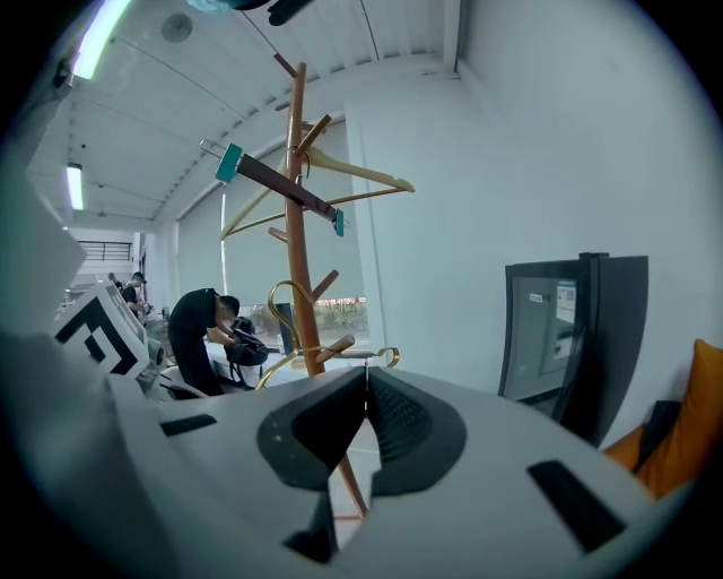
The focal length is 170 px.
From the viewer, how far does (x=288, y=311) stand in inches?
61.46

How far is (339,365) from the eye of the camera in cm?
129.7

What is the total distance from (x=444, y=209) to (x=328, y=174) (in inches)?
39.77

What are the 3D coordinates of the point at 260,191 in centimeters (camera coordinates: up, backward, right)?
(20.1, -30.9, -22.9)

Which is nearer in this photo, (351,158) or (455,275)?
(455,275)

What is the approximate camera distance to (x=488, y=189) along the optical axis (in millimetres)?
812

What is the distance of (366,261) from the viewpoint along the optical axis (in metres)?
1.039

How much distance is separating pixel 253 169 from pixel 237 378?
193.1cm

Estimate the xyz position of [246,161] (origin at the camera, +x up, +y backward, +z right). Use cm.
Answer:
(17.1, -17.7, -16.5)

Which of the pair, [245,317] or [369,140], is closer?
[369,140]

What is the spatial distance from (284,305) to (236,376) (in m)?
0.880

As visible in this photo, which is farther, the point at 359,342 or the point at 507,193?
the point at 359,342

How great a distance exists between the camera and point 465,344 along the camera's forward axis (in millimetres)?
890

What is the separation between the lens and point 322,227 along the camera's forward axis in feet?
4.362

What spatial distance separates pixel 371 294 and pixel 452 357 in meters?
0.630

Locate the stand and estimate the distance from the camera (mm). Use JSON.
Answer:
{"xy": [295, 205], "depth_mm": 276}

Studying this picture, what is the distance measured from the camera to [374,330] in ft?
3.438

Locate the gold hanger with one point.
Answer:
(297,338)

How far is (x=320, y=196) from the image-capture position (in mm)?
1320
